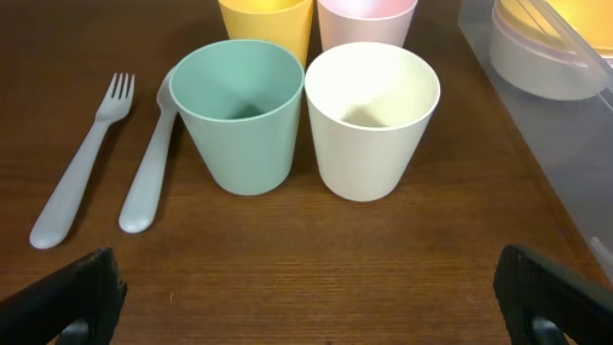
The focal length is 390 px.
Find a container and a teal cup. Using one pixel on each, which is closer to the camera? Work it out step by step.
Container: pixel (611, 141), depth ≈ 21.0 cm
Teal cup: pixel (237, 79), depth ≈ 27.0 cm
Comparison: 21.0 < 27.0
Closer to the camera: container
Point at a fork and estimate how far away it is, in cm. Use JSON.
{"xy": [58, 216], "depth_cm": 25.2}
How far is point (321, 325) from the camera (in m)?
0.21
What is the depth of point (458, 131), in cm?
31.4
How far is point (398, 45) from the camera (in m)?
0.31
